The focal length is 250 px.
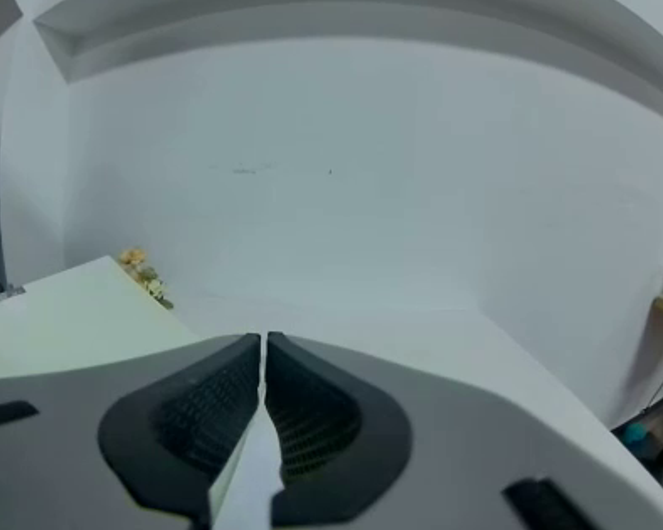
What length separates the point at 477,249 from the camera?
21.11 inches

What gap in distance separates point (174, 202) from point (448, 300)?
2.111ft

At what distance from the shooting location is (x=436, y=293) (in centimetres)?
55.9

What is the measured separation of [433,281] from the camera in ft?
1.808

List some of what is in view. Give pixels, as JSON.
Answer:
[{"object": "lid", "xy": [49, 315]}]

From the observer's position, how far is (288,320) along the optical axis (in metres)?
0.503

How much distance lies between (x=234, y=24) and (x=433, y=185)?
0.556 meters

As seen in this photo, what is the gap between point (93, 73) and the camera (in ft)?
1.193

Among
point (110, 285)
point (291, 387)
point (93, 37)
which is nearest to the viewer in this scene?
point (291, 387)

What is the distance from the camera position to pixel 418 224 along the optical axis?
1.689 ft

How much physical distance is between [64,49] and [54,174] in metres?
0.391

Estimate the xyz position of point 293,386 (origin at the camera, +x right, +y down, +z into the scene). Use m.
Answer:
(-0.012, 0.044, 0.090)

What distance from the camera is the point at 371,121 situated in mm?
453

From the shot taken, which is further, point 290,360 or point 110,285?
point 110,285

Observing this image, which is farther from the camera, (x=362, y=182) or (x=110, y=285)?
(x=362, y=182)

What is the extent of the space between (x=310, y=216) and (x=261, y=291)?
0.644 ft

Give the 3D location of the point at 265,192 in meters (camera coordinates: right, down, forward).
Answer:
(-0.131, -0.144, 0.484)

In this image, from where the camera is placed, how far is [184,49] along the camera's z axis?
37.9 centimetres
